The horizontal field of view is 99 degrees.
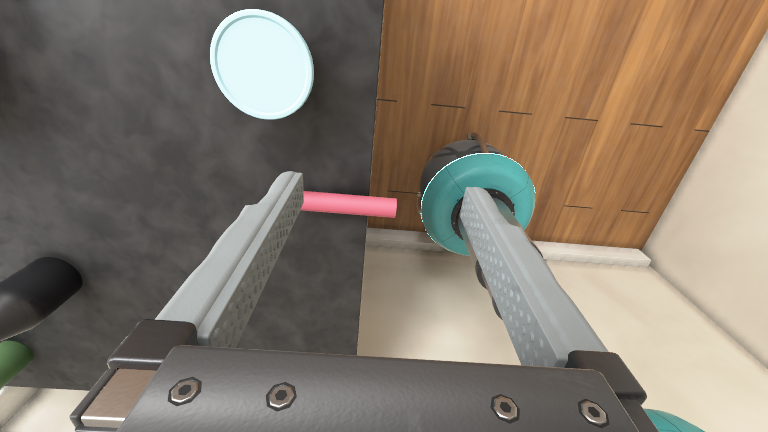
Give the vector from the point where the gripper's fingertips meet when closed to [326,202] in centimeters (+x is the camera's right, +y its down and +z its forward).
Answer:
(-7.9, -0.8, 28.6)

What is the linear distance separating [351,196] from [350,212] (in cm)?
2.2

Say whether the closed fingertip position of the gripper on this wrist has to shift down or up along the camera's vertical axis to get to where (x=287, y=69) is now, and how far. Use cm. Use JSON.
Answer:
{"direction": "up", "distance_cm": 14.1}

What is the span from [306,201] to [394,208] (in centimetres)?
12.1

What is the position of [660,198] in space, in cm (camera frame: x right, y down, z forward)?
(119.9, -7.6, 143.3)

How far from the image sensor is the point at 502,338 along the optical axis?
1.06 m

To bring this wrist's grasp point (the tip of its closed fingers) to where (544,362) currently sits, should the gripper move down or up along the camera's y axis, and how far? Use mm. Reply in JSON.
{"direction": "down", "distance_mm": 47}

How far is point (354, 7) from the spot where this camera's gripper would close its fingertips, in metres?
0.30

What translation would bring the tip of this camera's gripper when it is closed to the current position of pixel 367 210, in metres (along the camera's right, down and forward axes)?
(-0.023, 0.003, 0.291)

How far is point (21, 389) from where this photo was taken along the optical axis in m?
0.75

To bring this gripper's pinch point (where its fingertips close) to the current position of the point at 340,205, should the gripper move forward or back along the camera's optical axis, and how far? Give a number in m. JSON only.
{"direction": "forward", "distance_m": 0.287}

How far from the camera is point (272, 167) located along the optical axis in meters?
0.46

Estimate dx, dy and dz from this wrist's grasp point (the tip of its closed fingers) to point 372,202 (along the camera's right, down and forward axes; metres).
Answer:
(-0.016, -0.008, 0.290)

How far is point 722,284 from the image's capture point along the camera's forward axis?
1200mm

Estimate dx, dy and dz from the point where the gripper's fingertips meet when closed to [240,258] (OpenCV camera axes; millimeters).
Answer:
(-43, 24, -69)

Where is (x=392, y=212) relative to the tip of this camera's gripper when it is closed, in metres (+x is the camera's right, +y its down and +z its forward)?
(0.012, 0.006, 0.292)

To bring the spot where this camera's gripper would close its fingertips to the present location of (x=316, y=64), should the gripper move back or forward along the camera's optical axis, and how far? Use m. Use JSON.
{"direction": "forward", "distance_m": 0.226}

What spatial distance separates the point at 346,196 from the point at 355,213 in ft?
0.09

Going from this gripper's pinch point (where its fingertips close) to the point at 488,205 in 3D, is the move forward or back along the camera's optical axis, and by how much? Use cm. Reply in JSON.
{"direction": "back", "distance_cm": 2.1}

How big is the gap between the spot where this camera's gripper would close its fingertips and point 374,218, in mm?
1315
